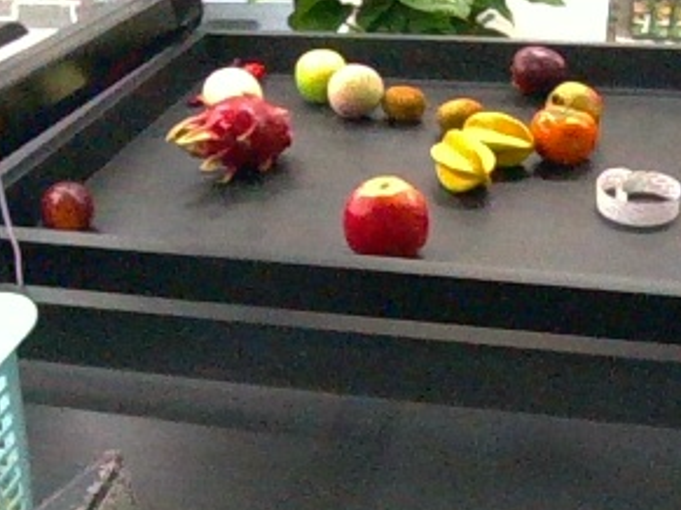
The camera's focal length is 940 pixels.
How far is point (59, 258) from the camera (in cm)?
92.4
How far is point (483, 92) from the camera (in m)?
1.469
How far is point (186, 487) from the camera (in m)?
0.719
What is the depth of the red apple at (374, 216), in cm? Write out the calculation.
True size ≈ 8.7 cm
Opposite edges: (345, 216), (427, 216)
Apparent size = 427 - 345 = 82 px
Distance from the camera = focal length × true size / apparent size = 940 × 8.7 / 82 = 99.7 cm
